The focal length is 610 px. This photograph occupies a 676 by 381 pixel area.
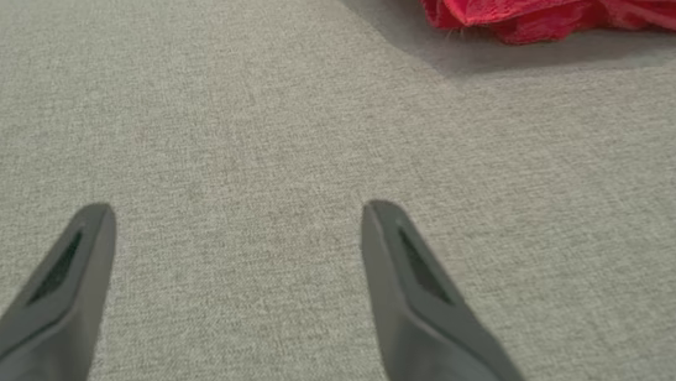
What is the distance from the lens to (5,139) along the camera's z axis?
0.236 meters

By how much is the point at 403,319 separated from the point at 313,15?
264 mm

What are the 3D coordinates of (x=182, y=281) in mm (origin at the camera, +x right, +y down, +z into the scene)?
(-49, 29, 187)

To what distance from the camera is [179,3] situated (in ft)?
1.136

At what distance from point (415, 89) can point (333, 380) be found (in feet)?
0.461

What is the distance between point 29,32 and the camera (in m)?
0.315

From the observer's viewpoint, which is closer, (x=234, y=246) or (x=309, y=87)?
(x=234, y=246)

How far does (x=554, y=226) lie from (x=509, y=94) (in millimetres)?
75

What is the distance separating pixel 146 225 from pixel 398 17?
0.181 meters

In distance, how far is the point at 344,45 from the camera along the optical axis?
29.8 centimetres

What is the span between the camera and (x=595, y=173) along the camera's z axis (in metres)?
0.234

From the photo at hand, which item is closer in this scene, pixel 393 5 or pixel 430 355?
pixel 430 355

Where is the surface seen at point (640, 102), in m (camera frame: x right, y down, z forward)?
(0.120, -0.036, 0.268)

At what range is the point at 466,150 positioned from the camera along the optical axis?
239mm

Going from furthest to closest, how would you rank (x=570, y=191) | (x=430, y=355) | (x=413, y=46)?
(x=413, y=46)
(x=570, y=191)
(x=430, y=355)

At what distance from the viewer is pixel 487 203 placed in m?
0.220

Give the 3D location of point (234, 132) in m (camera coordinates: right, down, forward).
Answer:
(-0.042, -0.023, 0.242)

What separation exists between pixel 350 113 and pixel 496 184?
6.4 cm

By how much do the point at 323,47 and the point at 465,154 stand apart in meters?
0.097

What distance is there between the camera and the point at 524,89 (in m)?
0.271

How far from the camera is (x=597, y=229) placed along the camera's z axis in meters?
0.214

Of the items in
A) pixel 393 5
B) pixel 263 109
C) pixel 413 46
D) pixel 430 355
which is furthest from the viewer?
pixel 393 5

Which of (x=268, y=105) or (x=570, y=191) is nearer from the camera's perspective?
(x=570, y=191)
